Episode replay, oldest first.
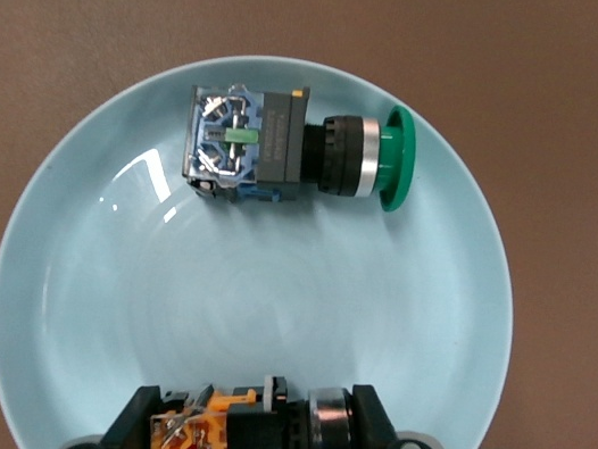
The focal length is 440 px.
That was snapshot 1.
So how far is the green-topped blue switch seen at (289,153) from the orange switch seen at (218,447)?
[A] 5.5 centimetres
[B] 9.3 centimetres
B
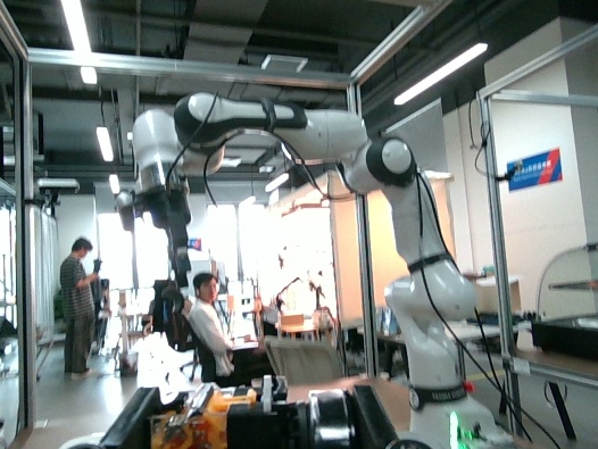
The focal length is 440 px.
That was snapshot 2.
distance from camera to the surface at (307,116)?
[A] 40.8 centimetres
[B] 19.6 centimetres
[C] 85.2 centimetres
C
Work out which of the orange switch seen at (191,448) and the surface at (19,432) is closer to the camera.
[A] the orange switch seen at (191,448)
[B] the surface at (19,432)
A
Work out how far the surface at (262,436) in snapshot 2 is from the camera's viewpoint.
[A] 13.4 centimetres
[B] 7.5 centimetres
A
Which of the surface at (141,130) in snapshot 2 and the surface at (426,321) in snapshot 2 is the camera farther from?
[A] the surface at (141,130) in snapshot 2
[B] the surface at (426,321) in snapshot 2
B
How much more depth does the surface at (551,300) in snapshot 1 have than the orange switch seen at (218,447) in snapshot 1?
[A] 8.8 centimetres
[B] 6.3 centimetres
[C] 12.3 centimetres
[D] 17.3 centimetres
B
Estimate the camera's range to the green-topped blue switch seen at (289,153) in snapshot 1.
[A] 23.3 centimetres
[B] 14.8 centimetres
B
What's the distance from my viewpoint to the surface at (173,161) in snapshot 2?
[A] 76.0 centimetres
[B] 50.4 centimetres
A
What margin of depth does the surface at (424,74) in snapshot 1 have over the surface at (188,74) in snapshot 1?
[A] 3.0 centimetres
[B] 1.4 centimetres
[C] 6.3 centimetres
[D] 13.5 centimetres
A
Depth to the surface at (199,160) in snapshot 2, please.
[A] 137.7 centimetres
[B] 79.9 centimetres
B
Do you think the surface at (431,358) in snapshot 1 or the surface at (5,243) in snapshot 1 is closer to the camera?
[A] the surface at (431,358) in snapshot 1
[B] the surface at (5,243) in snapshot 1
B
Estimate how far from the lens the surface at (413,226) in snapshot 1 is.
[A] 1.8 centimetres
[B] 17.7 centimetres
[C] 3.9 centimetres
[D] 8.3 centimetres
B
